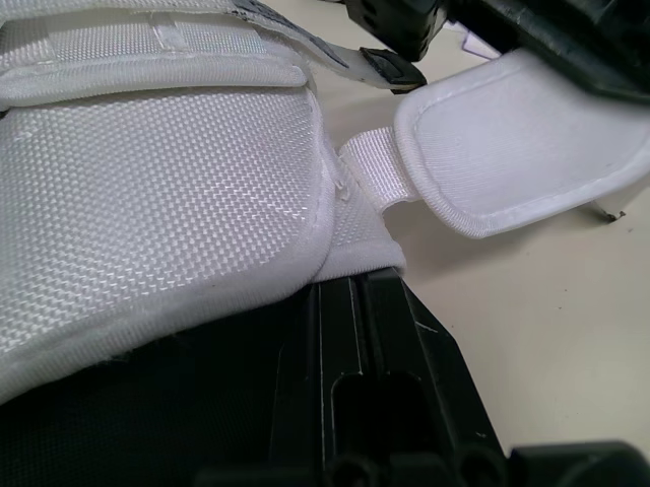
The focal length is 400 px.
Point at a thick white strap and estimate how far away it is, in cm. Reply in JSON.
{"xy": [502, 144], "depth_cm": 10.5}
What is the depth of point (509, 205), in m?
0.100
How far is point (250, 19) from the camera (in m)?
0.100
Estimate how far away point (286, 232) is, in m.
0.072
